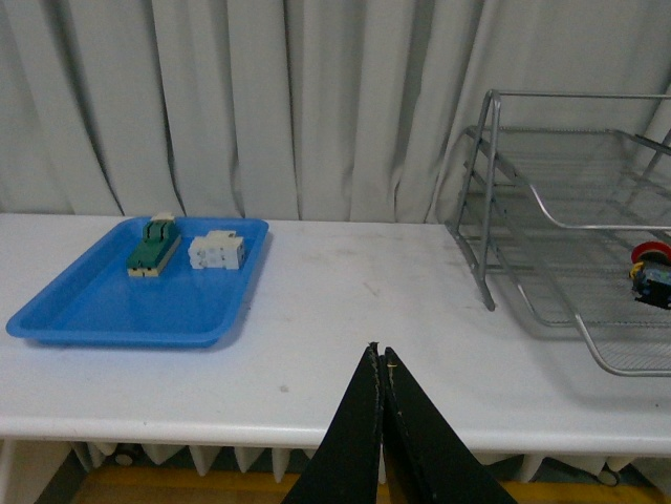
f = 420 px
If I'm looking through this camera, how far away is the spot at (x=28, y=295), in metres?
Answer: It's about 0.584 m away.
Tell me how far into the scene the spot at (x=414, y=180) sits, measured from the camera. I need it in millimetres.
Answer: 722 mm, roughly.
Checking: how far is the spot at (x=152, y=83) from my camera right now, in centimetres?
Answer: That's 65.9 cm.
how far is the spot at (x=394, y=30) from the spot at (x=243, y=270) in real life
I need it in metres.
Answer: It's about 0.405 m.
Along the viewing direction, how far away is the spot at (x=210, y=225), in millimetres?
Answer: 736 mm from the camera.
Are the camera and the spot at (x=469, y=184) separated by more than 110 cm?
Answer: no
